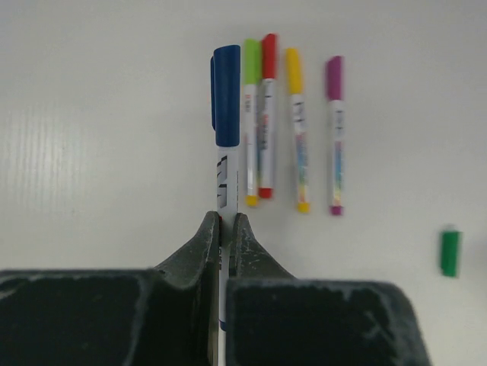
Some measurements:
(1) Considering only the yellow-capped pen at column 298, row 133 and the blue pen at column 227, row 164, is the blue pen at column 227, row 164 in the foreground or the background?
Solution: The foreground.
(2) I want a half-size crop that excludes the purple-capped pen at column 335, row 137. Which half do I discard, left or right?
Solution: Right.
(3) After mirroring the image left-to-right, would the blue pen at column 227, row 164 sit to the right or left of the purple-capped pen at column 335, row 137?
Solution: Right.
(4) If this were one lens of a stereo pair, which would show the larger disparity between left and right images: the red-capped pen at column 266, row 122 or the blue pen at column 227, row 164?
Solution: The blue pen.
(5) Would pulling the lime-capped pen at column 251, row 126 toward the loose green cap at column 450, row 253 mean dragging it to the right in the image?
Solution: Yes.
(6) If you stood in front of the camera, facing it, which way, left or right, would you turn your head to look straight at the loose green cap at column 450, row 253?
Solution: Left.
